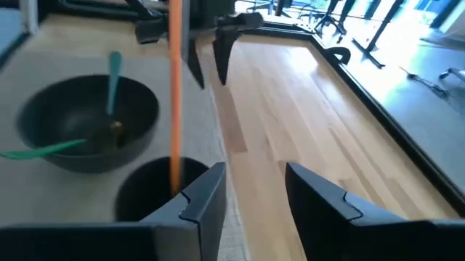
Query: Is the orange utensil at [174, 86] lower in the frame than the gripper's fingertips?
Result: No.
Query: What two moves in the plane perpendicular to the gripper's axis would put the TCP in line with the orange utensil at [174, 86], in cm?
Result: 5.4 centimetres left; 2.8 centimetres up.
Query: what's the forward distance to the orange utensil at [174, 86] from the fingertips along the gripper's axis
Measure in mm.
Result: Approx. 69 millimetres.
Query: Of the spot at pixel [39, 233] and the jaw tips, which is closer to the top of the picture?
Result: The jaw tips.
